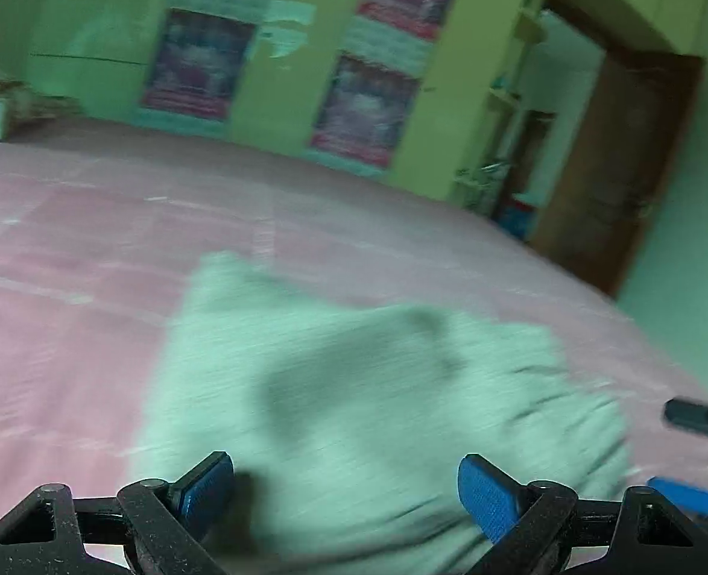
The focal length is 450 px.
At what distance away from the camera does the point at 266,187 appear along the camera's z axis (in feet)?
2.595

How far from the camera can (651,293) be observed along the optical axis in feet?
7.213

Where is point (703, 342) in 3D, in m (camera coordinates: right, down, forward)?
(1.814, 0.202, 1.816)

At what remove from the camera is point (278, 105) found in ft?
5.826

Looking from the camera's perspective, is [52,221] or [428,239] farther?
[428,239]

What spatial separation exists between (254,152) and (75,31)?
1.167 meters

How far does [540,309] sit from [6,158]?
0.884 m

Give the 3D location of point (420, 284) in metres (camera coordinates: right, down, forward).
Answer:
(0.082, -0.004, 0.561)

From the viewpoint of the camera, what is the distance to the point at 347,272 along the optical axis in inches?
20.16

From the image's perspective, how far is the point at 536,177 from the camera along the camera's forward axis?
198.32 inches

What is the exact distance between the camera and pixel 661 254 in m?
2.171

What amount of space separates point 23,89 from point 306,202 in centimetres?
73.2

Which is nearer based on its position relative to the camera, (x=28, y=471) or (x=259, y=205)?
(x=28, y=471)

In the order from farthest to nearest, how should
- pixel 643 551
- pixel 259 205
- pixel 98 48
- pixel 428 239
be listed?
pixel 98 48 > pixel 428 239 > pixel 259 205 > pixel 643 551

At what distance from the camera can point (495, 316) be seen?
54.1cm

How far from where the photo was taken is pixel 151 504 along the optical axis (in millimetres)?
82

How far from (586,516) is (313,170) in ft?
3.710

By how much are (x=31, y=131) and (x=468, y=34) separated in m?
1.806

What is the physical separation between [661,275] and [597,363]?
2.165 metres

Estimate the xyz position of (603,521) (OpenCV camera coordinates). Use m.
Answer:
(0.056, 0.050, 0.079)

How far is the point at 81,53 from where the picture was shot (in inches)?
56.54

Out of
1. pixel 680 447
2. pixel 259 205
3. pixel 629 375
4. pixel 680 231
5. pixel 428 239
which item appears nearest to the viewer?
pixel 680 447

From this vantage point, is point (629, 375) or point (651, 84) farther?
point (651, 84)
